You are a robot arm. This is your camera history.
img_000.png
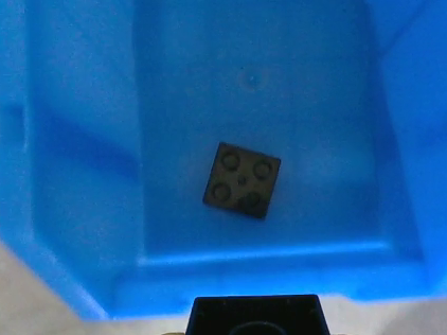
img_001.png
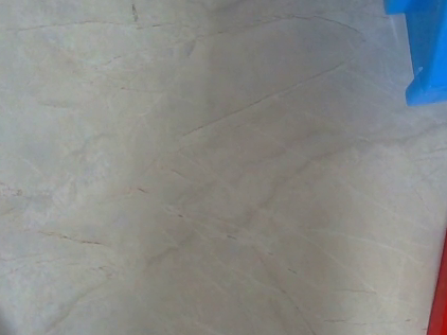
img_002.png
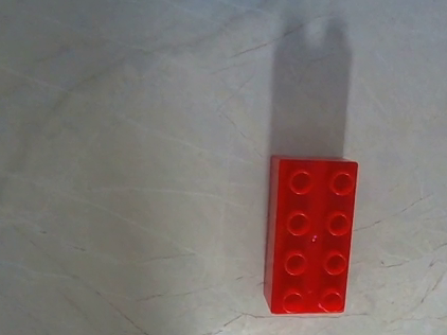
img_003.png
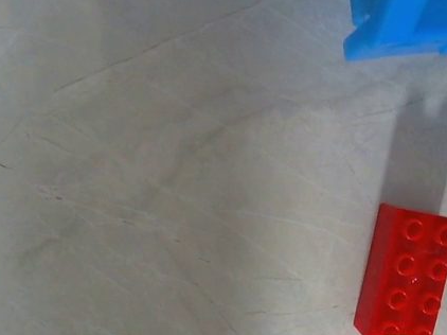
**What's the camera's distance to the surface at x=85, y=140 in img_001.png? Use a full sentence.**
The distance from the camera to the surface at x=85, y=140 in img_001.png is 10.2 inches.

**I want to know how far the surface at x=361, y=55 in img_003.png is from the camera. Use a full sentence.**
The camera is separated from the surface at x=361, y=55 in img_003.png by 6.4 inches.

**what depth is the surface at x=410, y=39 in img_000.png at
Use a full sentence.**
The depth of the surface at x=410, y=39 in img_000.png is 6.9 inches.

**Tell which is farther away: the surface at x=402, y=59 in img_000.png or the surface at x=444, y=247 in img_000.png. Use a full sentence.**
Seen from the camera, of the surface at x=402, y=59 in img_000.png and the surface at x=444, y=247 in img_000.png the further one is the surface at x=402, y=59 in img_000.png.

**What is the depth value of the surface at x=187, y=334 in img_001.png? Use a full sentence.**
The surface at x=187, y=334 in img_001.png sits 9.1 inches from the camera.

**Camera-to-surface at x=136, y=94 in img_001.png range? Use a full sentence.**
The camera is separated from the surface at x=136, y=94 in img_001.png by 10.1 inches.

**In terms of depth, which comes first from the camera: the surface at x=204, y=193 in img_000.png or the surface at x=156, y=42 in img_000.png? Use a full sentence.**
Weighing the surface at x=204, y=193 in img_000.png against the surface at x=156, y=42 in img_000.png for camera distance, the nearer is the surface at x=204, y=193 in img_000.png.

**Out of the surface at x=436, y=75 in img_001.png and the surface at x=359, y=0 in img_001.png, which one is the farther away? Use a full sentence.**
Ranking the surface at x=436, y=75 in img_001.png and the surface at x=359, y=0 in img_001.png by depth, the farther comes out as the surface at x=359, y=0 in img_001.png.

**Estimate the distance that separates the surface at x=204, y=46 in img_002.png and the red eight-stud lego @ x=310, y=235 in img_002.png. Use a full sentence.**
Measured in 3D, the distance from the surface at x=204, y=46 in img_002.png to the red eight-stud lego @ x=310, y=235 in img_002.png is 3.3 inches.

